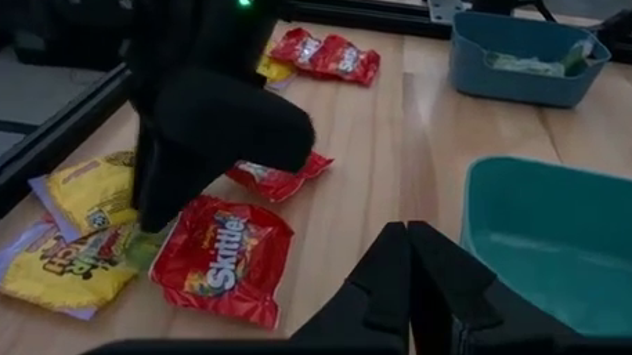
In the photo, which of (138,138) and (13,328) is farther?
(138,138)

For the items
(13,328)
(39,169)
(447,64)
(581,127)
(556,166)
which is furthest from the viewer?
(447,64)

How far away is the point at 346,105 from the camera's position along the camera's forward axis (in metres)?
0.43

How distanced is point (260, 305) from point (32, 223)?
0.16 metres

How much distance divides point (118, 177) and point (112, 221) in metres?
0.04

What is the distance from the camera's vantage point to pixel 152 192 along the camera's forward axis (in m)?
0.24

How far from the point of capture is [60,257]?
259mm

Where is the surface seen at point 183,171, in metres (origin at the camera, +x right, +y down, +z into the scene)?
(-0.069, -0.003, 0.244)

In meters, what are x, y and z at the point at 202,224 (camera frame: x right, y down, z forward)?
(-0.065, 0.027, 0.270)

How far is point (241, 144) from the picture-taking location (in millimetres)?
184

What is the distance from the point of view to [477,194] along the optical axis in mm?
270

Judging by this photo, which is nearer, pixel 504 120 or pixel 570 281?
pixel 570 281

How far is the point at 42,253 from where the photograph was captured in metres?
0.26

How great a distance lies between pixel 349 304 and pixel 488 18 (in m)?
0.50

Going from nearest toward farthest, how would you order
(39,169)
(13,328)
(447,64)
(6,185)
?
(13,328), (6,185), (39,169), (447,64)

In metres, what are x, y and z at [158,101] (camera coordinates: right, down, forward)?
(-0.061, -0.030, 0.180)

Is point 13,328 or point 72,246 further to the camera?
point 72,246

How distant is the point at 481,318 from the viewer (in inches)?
2.37

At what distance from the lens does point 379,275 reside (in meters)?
0.08

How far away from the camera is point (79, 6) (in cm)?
19.7

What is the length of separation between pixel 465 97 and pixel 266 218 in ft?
0.90

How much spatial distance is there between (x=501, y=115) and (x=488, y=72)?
0.04 meters

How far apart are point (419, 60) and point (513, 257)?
30.9 centimetres
